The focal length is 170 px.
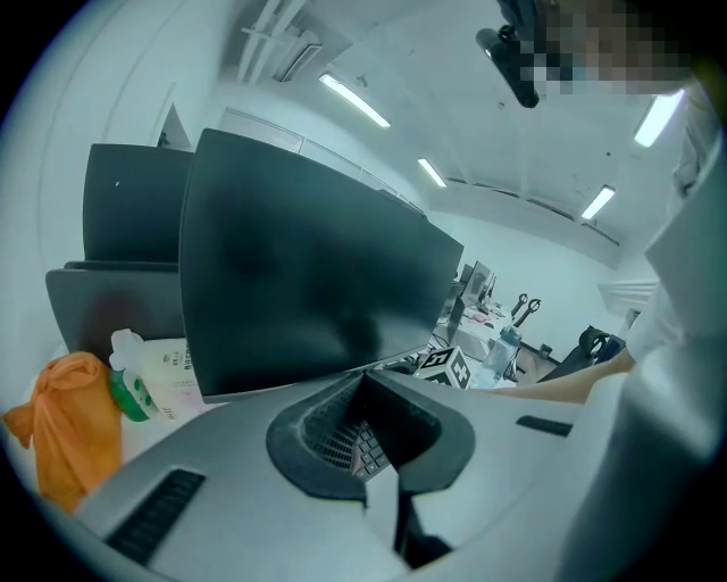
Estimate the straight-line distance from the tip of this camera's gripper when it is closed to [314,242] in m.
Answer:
0.149

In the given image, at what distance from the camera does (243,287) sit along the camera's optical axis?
16.2cm

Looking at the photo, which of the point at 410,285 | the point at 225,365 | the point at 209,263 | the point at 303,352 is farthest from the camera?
the point at 410,285

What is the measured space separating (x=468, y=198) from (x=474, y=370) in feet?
16.543

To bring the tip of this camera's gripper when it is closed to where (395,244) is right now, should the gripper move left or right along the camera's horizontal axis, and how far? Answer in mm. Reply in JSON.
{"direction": "right", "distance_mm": 46}

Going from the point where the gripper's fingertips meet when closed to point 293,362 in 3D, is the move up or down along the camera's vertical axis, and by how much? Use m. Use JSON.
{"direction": "down", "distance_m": 0.057}

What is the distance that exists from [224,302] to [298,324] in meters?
0.094

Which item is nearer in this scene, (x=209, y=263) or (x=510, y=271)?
(x=209, y=263)

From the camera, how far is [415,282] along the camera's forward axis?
33.9cm

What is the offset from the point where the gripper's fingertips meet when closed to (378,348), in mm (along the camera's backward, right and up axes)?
(-239, 26, -73)

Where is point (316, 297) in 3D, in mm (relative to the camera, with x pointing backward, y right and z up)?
(-220, -60, -12)

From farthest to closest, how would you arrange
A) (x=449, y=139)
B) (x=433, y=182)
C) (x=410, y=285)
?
(x=433, y=182)
(x=449, y=139)
(x=410, y=285)

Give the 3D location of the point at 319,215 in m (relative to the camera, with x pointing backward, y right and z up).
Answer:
(-0.184, -0.049, 0.082)

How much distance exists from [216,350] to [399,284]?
11.60 inches

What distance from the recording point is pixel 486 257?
3860mm

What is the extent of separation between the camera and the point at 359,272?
0.809 feet

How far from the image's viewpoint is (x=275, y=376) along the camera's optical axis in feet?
0.740

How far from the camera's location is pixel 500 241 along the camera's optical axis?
3622 millimetres

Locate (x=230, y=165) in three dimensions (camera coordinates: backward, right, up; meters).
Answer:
(-0.115, -0.122, 0.113)

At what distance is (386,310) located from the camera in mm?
317

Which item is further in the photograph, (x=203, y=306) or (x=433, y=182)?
(x=433, y=182)

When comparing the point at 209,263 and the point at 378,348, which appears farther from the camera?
the point at 378,348

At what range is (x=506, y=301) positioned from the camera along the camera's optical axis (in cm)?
360.4

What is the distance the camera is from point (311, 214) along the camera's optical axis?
0.585 feet

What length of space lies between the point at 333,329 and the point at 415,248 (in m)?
0.200

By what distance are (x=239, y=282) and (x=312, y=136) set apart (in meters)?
3.082

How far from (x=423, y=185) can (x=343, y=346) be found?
5.181m
